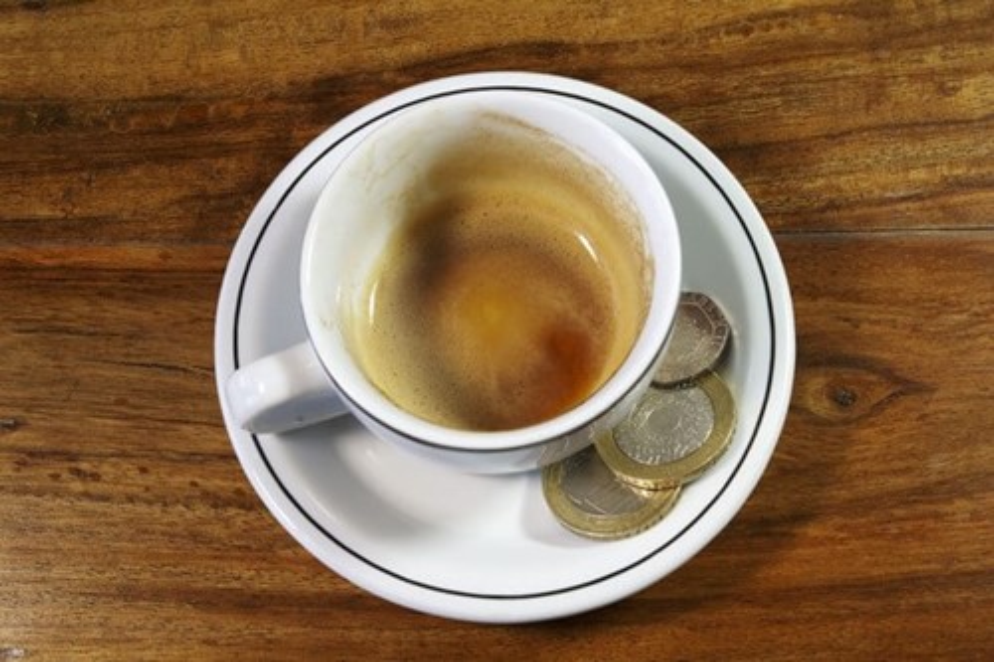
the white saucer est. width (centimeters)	11.1
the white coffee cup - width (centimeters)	7.1
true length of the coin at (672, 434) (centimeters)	2.7
